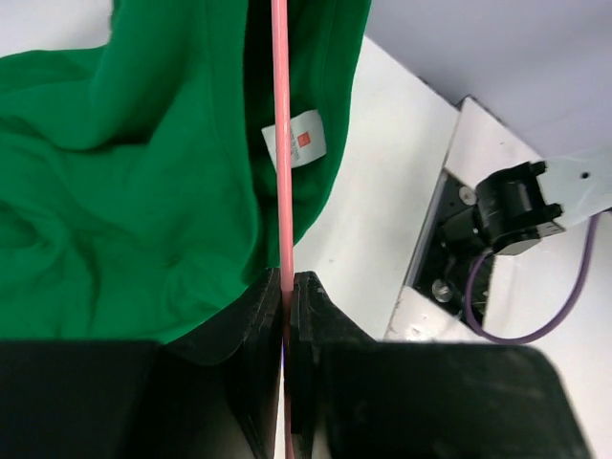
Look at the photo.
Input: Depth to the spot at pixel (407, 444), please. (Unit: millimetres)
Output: 28
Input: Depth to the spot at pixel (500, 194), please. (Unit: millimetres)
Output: 390
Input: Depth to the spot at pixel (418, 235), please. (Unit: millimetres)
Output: 483
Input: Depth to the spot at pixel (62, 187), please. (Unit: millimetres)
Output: 291
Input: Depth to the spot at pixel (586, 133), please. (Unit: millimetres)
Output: 611
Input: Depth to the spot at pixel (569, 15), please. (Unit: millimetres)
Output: 504
